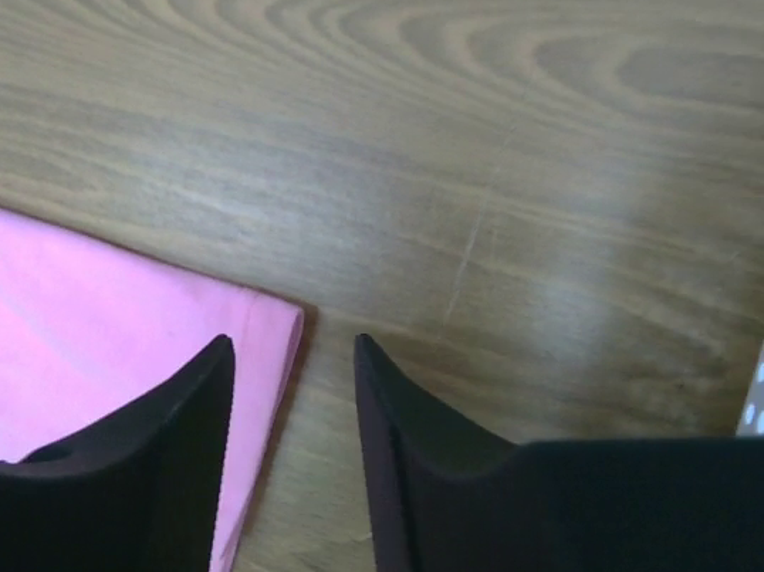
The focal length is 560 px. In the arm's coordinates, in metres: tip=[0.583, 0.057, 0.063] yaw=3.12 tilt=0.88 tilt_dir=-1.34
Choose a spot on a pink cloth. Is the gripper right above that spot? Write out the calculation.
Pink cloth: pixel (7, 328)
Spot straight below the gripper: (335, 327)
Gap right in the image ~ -0.144 m
Gap up in the image ~ -0.004 m
Image right, in the arm's axes = (cos(yaw), sin(yaw)) = (cos(3.12), sin(3.12)) = (-1.000, 0.022)
Image up, in the arm's axes = (-sin(yaw), cos(yaw)) = (-0.022, -1.000)
Move = gap right * image right + gap up * image up = -0.144 * (-1.000, 0.022) + (-0.004) * (-0.022, -1.000) = (0.144, 0.001) m
Target = tip + move = (0.583, 0.057) + (0.144, 0.001) = (0.727, 0.058) m
Distance to move = sqrt(0.144**2 + 0.001**2) = 0.144 m
Lined up (within 0.02 m)? 0.144 >= 0.02, so no
